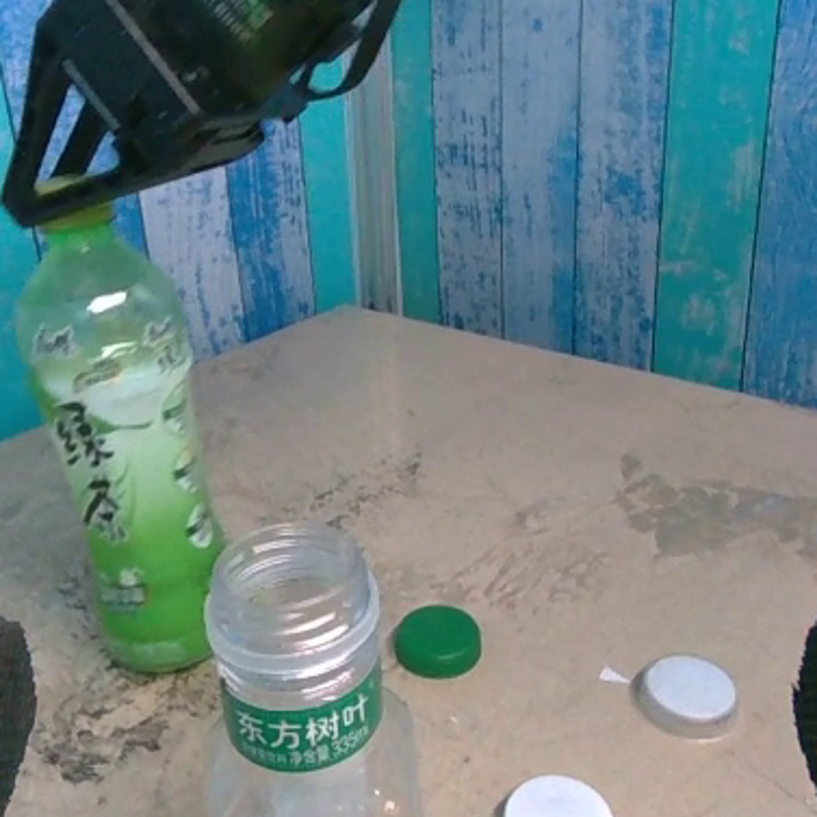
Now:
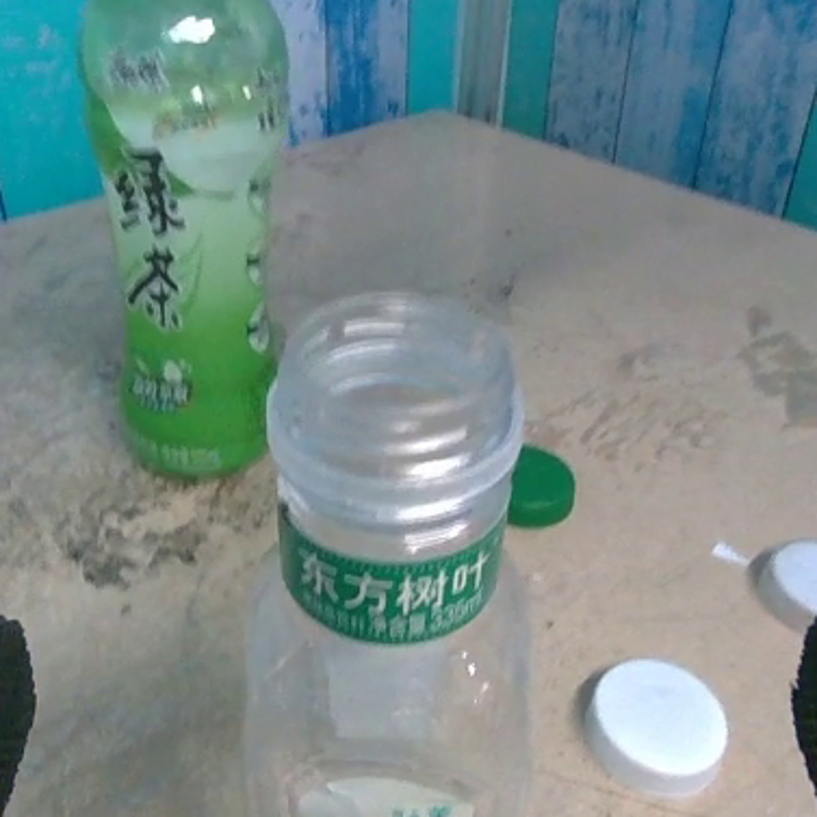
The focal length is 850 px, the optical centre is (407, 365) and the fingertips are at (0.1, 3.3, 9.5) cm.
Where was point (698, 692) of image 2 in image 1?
[590, 797]
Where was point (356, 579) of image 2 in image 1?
[276, 726]
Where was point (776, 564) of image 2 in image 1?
[650, 679]
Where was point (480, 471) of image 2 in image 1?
[350, 637]
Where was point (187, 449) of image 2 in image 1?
[151, 643]
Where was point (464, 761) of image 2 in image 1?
out of view
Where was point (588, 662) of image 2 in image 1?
[501, 786]
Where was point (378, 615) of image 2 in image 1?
[295, 750]
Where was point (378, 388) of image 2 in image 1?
[277, 591]
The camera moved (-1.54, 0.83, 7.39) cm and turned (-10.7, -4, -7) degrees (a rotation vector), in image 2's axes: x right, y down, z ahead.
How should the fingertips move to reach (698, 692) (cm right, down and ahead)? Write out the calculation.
Same point in image 1: (590, 797)
Lens distortion: small
Without the rotation = (590, 797) rotated by (10.7, 4, 7) degrees = (595, 638)
Parallax in x = 595 - 698 = -103 px
Pixels from centre = 595 - 407 = 188 px
Depth = (focal length * move right - pixels from centre * move ahead) / parallax = (850 * (-1.54) - 188 * 7.39) / (-103) = (-1309 - 1389.32) / (-103) = -2698.32 / (-103) = 26.2 cm
Right of the camera ~ 9.1 cm
Down from the camera ~ 10.2 cm
Offset = (right, down, depth) - fingertips = (9.1, 10.2, 26.2) - (0.1, 3.3, 9.5) = (9.0, 6.9, 16.7) cm
Is that point where the fingertips would close? no
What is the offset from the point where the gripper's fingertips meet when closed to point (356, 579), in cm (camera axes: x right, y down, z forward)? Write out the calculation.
Same point in image 1: (276, 726)
Lens distortion: small
Without the rotation = (276, 726) rotated by (10.7, 4, 7) degrees = (311, 535)
Parallax in x = 311 - 356 = -45 px
Pixels from centre = 311 - 407 = -96 px
Depth = (focal length * move right - pixels from centre * move ahead) / parallax = (850 * (-1.54) - (-96) * 7.39) / (-45) = (-1309 - (-709.44)) / (-45) = -599.56 / (-45) = 13.3 cm
Right of the camera = (x - centre x) * depth / focal length = (356 - 407) * 13.3 / 850 = -0.8 cm
Down from the camera = (y - centre y) * depth / focal length = (579 - 365) * 13.3 / 850 = 3.3 cm
Offset = (right, down, depth) - fingertips = (-0.8, 3.3, 13.3) - (0.1, 3.3, 9.5) = (-0.9, 0.0, 3.8) cm
Is that point where the fingertips would close? no
